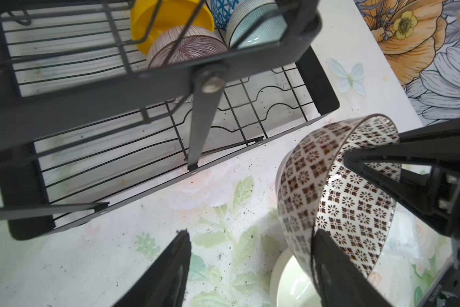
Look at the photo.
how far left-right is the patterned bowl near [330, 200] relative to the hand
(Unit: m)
Right 0.07 m
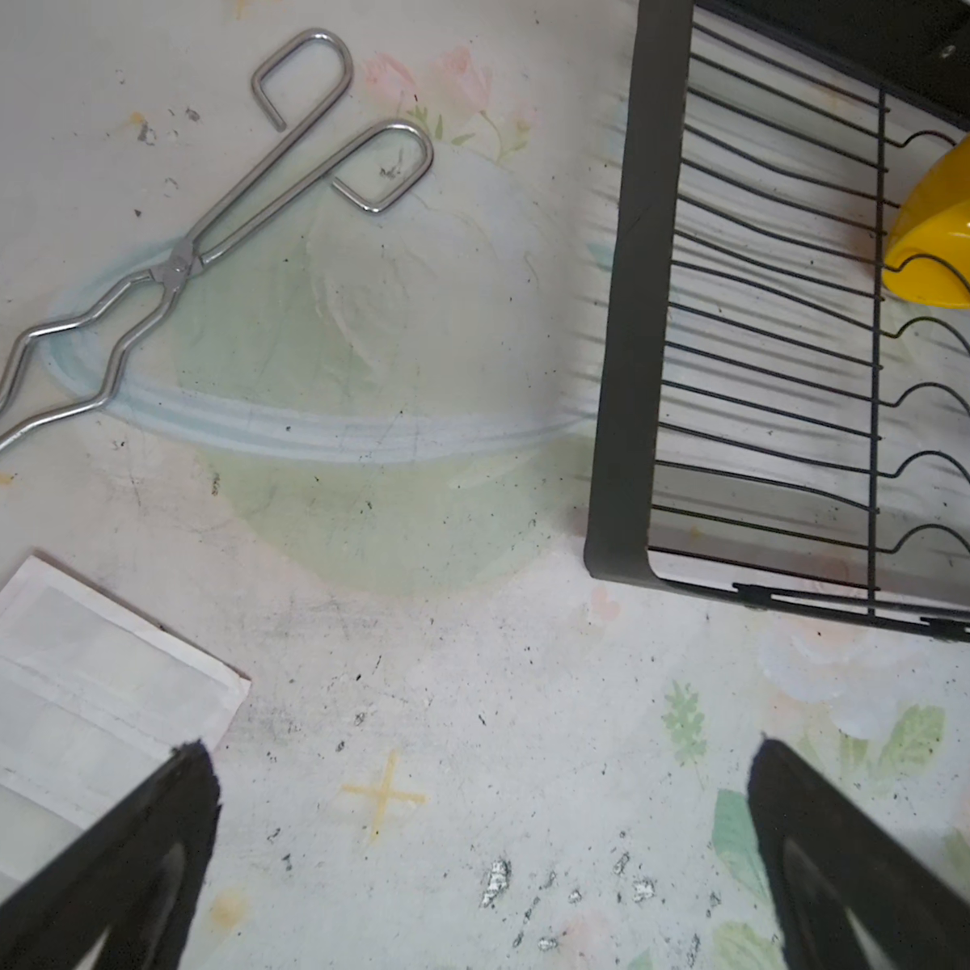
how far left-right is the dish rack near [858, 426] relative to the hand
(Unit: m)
Right 0.21 m
